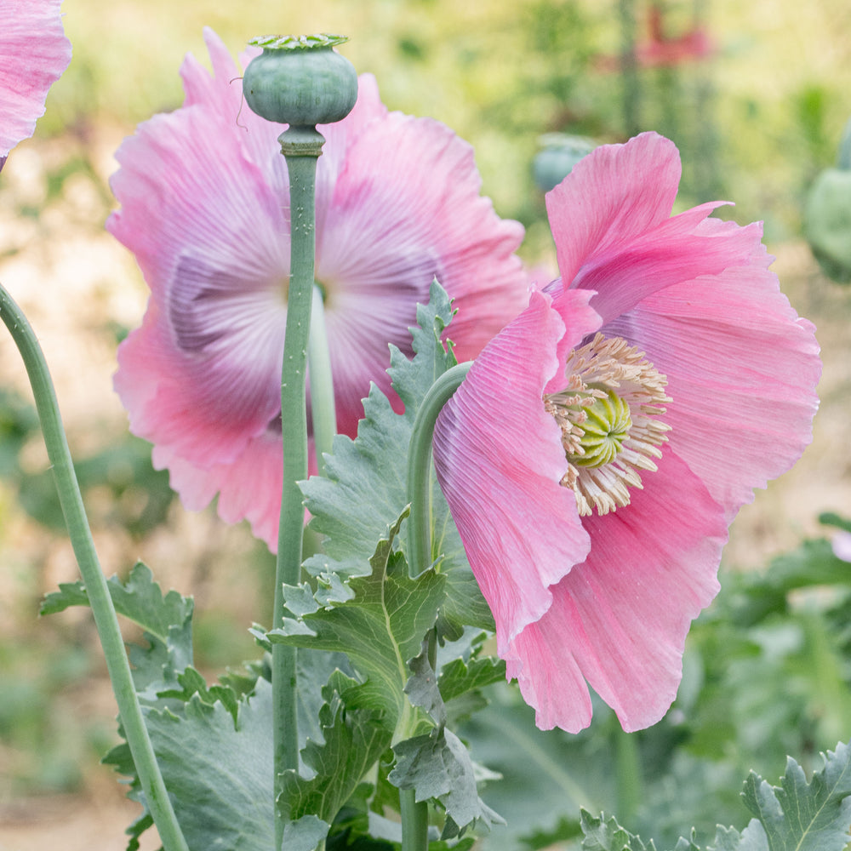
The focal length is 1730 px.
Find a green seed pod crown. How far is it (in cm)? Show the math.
Position in the image: (300, 80)
Edges: (244, 75), (356, 86)
Apparent span = sqrt((356 - 244)**2 + (86 - 75)**2) = 113 px
Physical span ~ 2.1 cm
Depth = focal length * physical span / apparent span = 1730 * 2.1 / 113 = 32.2 cm
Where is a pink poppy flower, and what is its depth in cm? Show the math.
Position in the image: (621, 436)
Edges: (557, 725), (672, 146)
Apparent span = sqrt((672 - 557)**2 + (725 - 146)**2) = 590 px
Physical span ~ 11.5 cm
Depth = focal length * physical span / apparent span = 1730 * 11.5 / 590 = 33.7 cm
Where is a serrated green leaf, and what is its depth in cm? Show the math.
Position in the image: (384, 483)
Edges: (435, 282), (440, 631)
Apparent span = sqrt((440 - 435)**2 + (631 - 282)**2) = 349 px
Physical span ~ 7.0 cm
Depth = focal length * physical span / apparent span = 1730 * 7.0 / 349 = 34.7 cm
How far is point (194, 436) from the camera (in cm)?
40.8
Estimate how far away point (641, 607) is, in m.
0.341
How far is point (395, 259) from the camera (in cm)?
39.9
